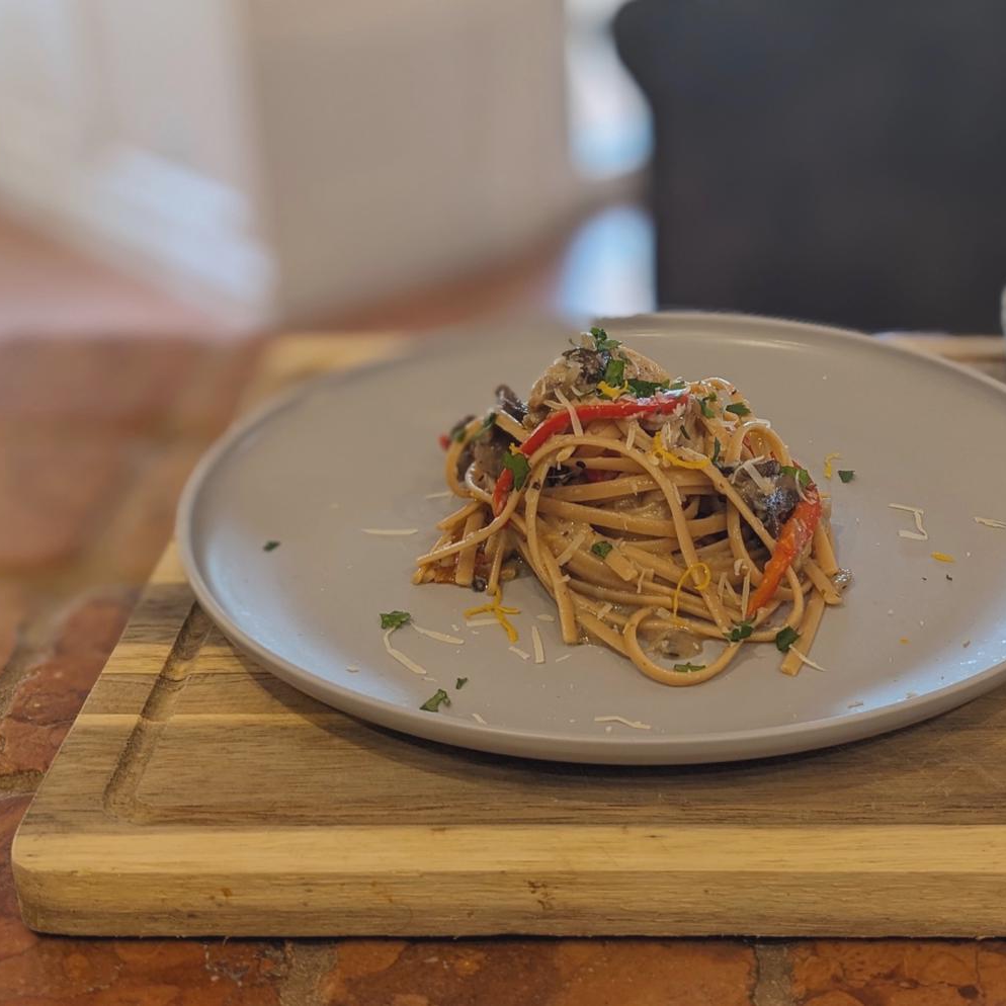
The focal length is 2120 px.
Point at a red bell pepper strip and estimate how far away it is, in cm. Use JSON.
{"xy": [583, 416], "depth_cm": 61.6}
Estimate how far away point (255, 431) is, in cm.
67.1
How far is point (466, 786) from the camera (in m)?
0.541
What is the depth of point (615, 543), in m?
0.615
